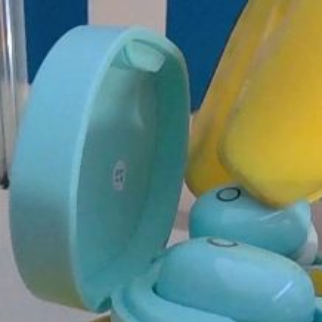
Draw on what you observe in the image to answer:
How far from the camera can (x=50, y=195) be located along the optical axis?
0.08 metres

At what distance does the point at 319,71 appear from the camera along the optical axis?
0.266 feet

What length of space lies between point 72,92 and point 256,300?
3.8cm

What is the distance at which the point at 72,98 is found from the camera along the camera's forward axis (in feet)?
0.27

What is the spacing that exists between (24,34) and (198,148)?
75.2 cm

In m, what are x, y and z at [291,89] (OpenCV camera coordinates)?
(0.019, -0.011, 0.083)

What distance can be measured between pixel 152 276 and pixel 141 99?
40mm

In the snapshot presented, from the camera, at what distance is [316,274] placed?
91 millimetres

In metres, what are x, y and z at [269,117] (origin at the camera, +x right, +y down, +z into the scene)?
(0.016, -0.007, 0.086)

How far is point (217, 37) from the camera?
0.70 metres

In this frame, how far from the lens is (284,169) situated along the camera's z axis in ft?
0.29

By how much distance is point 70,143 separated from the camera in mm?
81

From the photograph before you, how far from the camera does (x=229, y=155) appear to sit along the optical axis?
0.294 feet

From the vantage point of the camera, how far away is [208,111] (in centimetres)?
12.4

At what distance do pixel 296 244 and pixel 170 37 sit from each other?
26.06 inches

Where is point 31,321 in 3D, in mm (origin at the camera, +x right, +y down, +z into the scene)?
(-120, 151, 579)

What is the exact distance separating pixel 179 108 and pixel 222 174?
0.67 inches

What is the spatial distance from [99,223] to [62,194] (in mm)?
23
